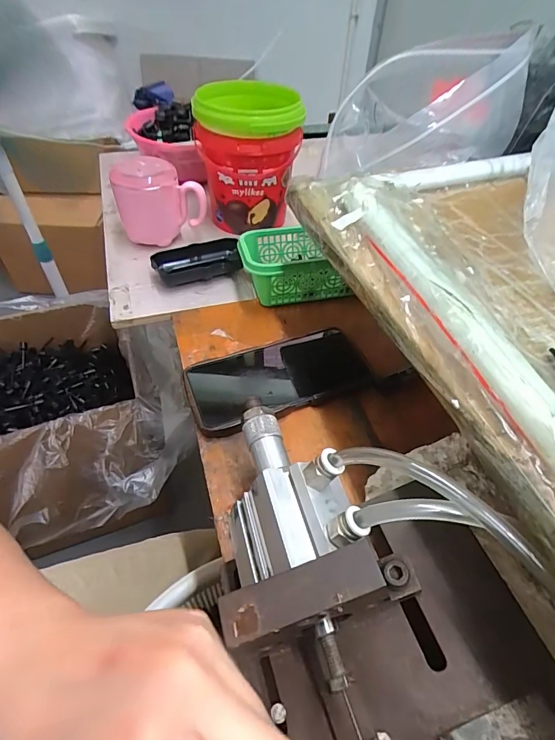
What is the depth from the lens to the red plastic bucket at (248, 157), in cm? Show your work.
Edge pixels: (240, 79), (240, 234)
Real span across the line of sight ≈ 20.8 cm
Span in pixels = 234 − 79 = 155 px
Focal length ≈ 400 px
Depth = focal length × real span / span in pixels = 400 × 20.8 / 155 = 53.7 cm
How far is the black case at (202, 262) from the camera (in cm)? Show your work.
Edge pixels: (153, 269), (238, 251)
Real span across the line of sight ≈ 10.7 cm
Span in pixels = √((238 − 153)² + (269 − 251)²) = 87 px
Depth = focal length × real span / span in pixels = 400 × 10.7 / 87 = 49.2 cm
